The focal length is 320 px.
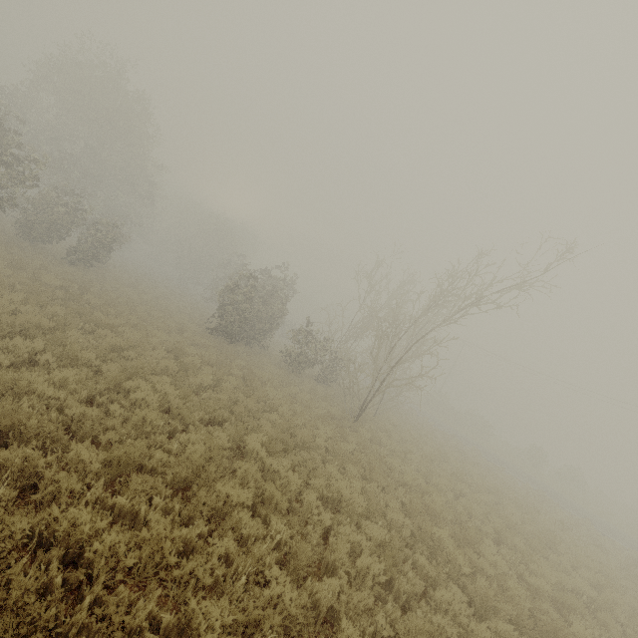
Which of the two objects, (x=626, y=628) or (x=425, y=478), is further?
(x=425, y=478)

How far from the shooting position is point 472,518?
11117 millimetres

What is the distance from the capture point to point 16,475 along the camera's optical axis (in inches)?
170

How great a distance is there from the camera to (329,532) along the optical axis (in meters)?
6.84

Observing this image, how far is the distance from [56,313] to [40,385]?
240 inches

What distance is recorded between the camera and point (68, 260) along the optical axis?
2058cm

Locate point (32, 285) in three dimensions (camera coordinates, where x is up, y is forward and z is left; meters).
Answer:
(1.24, 11.87, 10.66)

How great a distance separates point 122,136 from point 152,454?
32.6 meters

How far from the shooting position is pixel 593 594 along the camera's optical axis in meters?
8.56

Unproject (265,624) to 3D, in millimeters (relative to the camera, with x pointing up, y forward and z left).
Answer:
(-3566, 3723, 622)

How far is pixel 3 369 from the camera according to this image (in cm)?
647

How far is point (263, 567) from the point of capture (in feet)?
16.1

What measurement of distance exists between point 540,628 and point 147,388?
1017cm

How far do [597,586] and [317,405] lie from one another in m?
11.8

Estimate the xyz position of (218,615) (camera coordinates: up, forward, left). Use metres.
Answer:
(-3.32, 3.57, 1.12)

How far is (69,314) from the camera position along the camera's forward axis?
1116 cm

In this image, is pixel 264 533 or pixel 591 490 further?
pixel 591 490

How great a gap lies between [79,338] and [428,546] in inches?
466

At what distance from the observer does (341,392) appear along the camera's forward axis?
74.7ft

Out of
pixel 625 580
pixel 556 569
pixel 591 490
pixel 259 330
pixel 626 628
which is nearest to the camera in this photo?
pixel 626 628

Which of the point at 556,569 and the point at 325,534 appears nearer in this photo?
the point at 325,534

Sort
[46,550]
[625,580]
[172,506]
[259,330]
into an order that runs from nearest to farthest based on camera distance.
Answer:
[46,550], [172,506], [625,580], [259,330]
